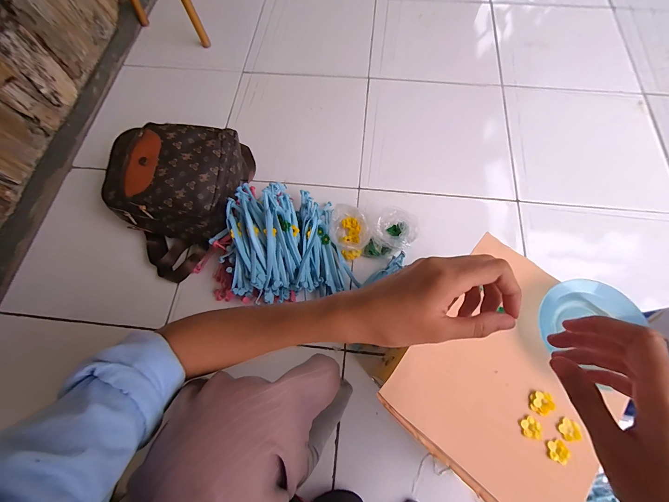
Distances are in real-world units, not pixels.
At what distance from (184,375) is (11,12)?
3.155ft

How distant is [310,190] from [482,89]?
1.945ft

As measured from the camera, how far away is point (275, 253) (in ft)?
1.92

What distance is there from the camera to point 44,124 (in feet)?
2.36

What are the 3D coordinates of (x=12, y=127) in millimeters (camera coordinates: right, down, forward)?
(-723, -277, 658)

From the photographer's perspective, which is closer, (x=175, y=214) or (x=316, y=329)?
(x=316, y=329)

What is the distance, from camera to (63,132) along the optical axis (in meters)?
0.76

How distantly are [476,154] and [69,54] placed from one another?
1164 mm

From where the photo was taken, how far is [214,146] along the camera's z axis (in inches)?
24.88

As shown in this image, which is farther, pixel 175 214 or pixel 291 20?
pixel 291 20

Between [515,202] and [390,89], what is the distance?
46.3cm

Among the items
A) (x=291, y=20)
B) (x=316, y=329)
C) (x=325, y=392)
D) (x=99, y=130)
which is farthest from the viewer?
(x=291, y=20)

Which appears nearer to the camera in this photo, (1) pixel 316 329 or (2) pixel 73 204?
(1) pixel 316 329

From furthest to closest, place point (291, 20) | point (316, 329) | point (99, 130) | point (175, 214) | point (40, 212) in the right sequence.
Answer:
1. point (291, 20)
2. point (99, 130)
3. point (40, 212)
4. point (175, 214)
5. point (316, 329)

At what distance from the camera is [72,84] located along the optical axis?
77.4cm

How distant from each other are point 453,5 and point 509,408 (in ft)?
4.17

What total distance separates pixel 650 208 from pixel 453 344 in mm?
752

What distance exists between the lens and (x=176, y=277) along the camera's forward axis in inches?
25.51

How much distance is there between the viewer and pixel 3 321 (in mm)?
636

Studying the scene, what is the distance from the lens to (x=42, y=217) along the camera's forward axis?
2.329ft

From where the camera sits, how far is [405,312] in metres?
0.21

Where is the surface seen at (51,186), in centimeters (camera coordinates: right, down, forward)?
(-69.7, -16.0, 72.2)

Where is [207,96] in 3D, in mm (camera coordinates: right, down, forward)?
(-367, -446, 849)
